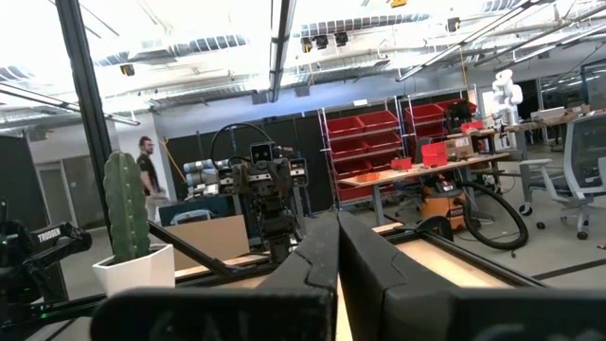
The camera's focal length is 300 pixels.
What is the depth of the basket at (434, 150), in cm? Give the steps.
Real span: about 26.6 cm
Opposite edges: (423, 155), (446, 153)
Apparent span = sqrt((446 - 423)^2 + (155 - 153)^2) = 23 px
Distance = focal length * real span / apparent span = 300 * 26.6 / 23 = 347.0 cm
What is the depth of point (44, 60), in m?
3.70
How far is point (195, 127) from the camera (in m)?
5.19
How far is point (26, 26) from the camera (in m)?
3.21
